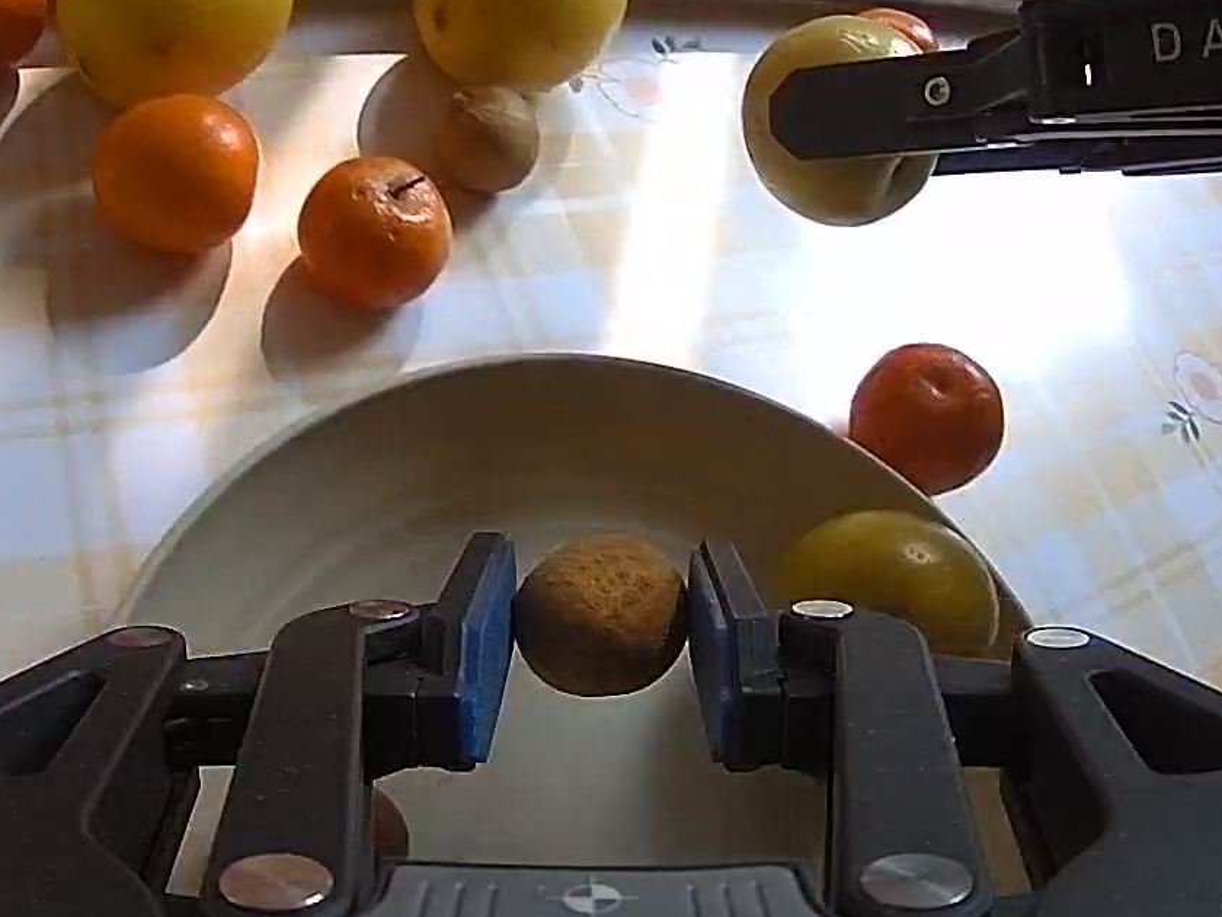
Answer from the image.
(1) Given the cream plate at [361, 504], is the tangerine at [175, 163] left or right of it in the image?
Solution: left
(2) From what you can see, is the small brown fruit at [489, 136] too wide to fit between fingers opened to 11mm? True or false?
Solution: true
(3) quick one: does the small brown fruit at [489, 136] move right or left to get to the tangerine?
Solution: left
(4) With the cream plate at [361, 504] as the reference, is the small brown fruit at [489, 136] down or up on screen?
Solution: up
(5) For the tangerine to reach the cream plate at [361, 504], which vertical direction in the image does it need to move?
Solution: down
